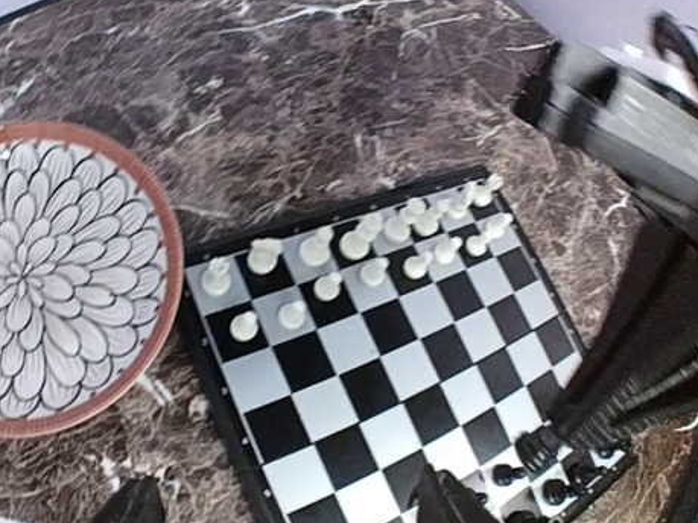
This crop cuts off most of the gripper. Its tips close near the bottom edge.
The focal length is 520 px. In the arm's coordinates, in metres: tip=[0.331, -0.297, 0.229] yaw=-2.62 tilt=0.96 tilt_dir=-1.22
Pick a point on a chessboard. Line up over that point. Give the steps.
Chessboard: at (336, 389)
Going straight down, the gripper lands at: (201, 498)
Offset right in the image ≈ 0.079 m
Offset up in the image ≈ 0.067 m
Image right, in the arm's axes = (cos(yaw), sin(yaw)) = (cos(-2.62), sin(-2.62)) = (-0.867, -0.498)
Image up, in the arm's axes = (-sin(yaw), cos(yaw)) = (0.498, -0.867)
Move = offset right * image right + offset up * image up = 0.079 * (-0.867, -0.498) + 0.067 * (0.498, -0.867) = (-0.035, -0.097) m
New position = tip + move = (0.331, -0.297) + (-0.035, -0.097) = (0.296, -0.394) m
Length of the move = sqrt((-0.035)^2 + (-0.097)^2) = 0.103 m
Already lined up (within 0.02 m)? 0.103 >= 0.02, so no
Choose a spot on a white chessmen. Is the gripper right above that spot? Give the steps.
White chessmen: at (355, 245)
Going straight down, the gripper lands at: (201, 498)
Offset right in the image ≈ 0.094 m
Offset up in the image ≈ 0.162 m
Image right, in the arm's axes = (cos(yaw), sin(yaw)) = (cos(-2.62), sin(-2.62)) = (-0.867, -0.498)
Image up, in the arm's axes = (-sin(yaw), cos(yaw)) = (0.498, -0.867)
Move = offset right * image right + offset up * image up = 0.094 * (-0.867, -0.498) + 0.162 * (0.498, -0.867) = (-0.001, -0.187) m
New position = tip + move = (0.331, -0.297) + (-0.001, -0.187) = (0.330, -0.484) m
Length of the move = sqrt((-0.001)^2 + (-0.187)^2) = 0.187 m
Lined up (within 0.02 m)? 0.187 >= 0.02, so no
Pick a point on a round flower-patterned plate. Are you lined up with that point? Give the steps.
Round flower-patterned plate: at (25, 269)
Going straight down, the gripper lands at: (201, 498)
Offset right in the image ≈ -0.120 m
Offset up in the image ≈ 0.130 m
Image right, in the arm's axes = (cos(yaw), sin(yaw)) = (cos(-2.62), sin(-2.62)) = (-0.867, -0.498)
Image up, in the arm's axes = (-sin(yaw), cos(yaw)) = (0.498, -0.867)
Move = offset right * image right + offset up * image up = -0.120 * (-0.867, -0.498) + 0.130 * (0.498, -0.867) = (0.169, -0.053) m
New position = tip + move = (0.331, -0.297) + (0.169, -0.053) = (0.500, -0.350) m
Length of the move = sqrt(0.169^2 + (-0.053)^2) = 0.177 m
Lined up (within 0.02 m)? 0.177 >= 0.02, so no
